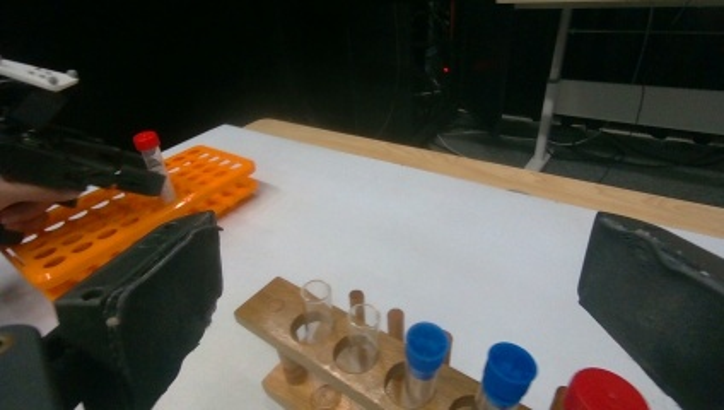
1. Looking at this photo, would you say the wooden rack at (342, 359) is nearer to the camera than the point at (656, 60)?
Yes.
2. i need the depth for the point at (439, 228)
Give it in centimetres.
39.6 cm.
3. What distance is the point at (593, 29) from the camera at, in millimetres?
1595 mm.
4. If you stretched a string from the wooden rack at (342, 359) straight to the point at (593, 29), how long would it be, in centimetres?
192.8 cm.
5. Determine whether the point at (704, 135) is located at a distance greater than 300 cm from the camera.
No.
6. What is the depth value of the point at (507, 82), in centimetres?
208.0 cm.
